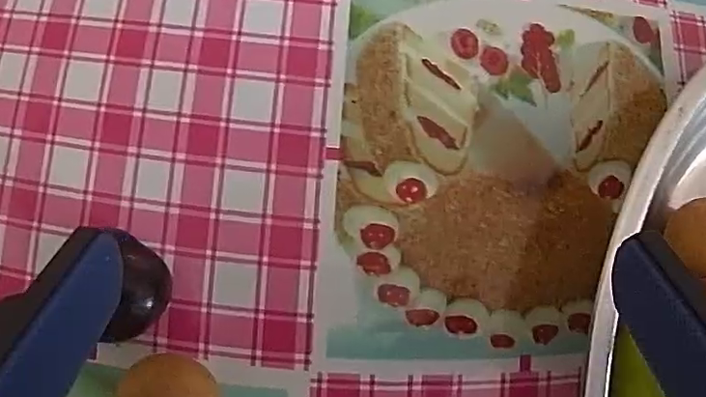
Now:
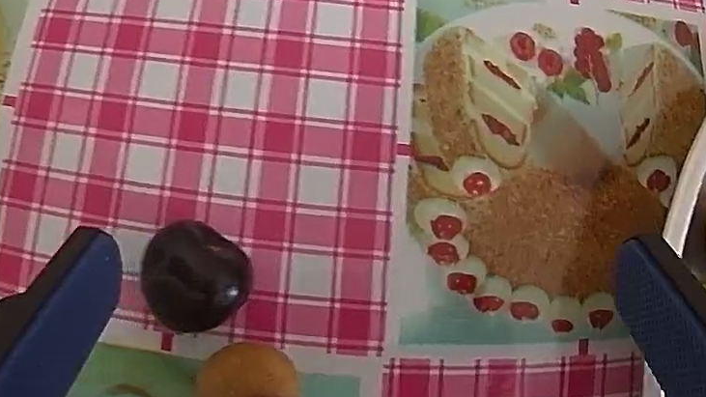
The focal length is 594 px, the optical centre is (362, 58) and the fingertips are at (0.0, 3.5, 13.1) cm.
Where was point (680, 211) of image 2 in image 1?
[629, 220]
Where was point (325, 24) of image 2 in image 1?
[254, 21]
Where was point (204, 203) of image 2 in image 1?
[126, 208]
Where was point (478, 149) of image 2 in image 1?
[413, 153]
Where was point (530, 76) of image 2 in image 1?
[472, 76]
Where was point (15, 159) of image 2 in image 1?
out of view
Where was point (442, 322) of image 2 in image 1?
[373, 335]
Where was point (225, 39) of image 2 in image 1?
[151, 36]
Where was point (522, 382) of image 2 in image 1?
out of view
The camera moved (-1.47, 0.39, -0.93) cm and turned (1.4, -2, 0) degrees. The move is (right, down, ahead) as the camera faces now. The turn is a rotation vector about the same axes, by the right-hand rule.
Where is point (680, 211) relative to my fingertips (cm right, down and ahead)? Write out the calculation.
Match in image 1: (629, 220)
Lens distortion: too large to triangulate
Depth by eye ≈ 14.1 cm
Right of the camera ≈ 8.6 cm
Down from the camera ≈ 4.1 cm
From the fingertips = (right, down, depth) − fingertips = (8.6, 4.1, 14.1) − (0.0, 3.5, 13.1) = (8.6, 0.6, 1.0) cm
If I closed now, would that point be between the fingertips? no
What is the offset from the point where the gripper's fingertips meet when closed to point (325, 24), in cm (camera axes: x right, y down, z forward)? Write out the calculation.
Match in image 1: (254, 21)
Lens distortion: small
Corrected for the turn = (254, 21) rotated by (-1.4, 2, 0) degrees = (275, 36)
Parallax in x = 275 − 325 = -50 px
Pixels from centre = 275 − 362 = -87 px
Depth = (focal length × move right − pixels from centre × move ahead) ÷ parallax = (594 × (-1.47) − (-87) × (-0.93)) ÷ (-50) = (-873.18 − 80.91) ÷ (-50) = -954.09 ÷ (-50) = 19.1 cm
Right of the camera = (x − centre x) × depth ÷ focal length = (325 − 362) × 19.1 ÷ 594 = -1.2 cm
Down from the camera = (y − centre y) × depth ÷ focal length = (24 − 58) × 19.1 ÷ 594 = -1.1 cm
From the fingertips = (right, down, depth) − fingertips = (-1.2, -1.1, 19.1) − (0.0, 3.5, 13.1) = (-1.2, -4.6, 6.0) cm
If I closed now, would that point be between the fingertips? no
